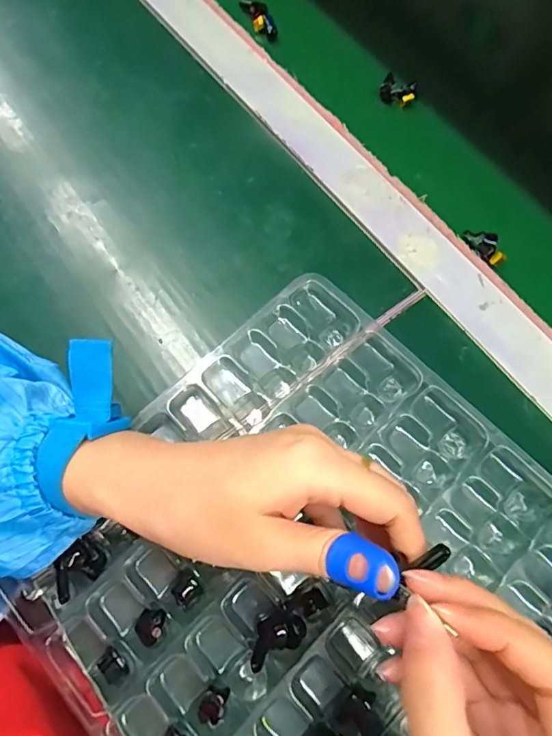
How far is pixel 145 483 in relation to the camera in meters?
0.196

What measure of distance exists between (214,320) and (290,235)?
0.083 m

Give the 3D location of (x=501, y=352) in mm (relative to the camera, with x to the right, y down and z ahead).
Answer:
(149, -10, 320)

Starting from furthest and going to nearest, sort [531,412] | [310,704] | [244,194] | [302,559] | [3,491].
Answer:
[244,194], [531,412], [310,704], [3,491], [302,559]

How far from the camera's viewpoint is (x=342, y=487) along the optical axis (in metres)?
0.187

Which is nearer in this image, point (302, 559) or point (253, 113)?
point (302, 559)

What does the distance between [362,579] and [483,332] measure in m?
0.206

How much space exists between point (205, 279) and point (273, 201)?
80 mm

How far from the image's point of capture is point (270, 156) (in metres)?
0.368

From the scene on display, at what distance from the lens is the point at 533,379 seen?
315mm

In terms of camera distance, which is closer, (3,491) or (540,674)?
(540,674)

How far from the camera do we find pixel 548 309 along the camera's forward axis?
425mm

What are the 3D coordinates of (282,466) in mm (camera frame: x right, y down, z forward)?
(2, 38, 186)

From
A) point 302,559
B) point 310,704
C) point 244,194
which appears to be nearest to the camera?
point 302,559

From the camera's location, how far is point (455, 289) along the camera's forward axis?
334 millimetres

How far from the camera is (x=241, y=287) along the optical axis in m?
0.332

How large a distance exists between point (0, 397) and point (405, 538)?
18.9cm

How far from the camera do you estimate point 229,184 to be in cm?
35.7

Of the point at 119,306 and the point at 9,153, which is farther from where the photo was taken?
the point at 9,153

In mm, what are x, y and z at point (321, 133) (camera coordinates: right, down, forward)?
(35, -180, 371)

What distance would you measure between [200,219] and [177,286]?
5.5 cm

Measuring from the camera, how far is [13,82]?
15.37 inches

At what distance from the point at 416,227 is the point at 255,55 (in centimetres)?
19.9
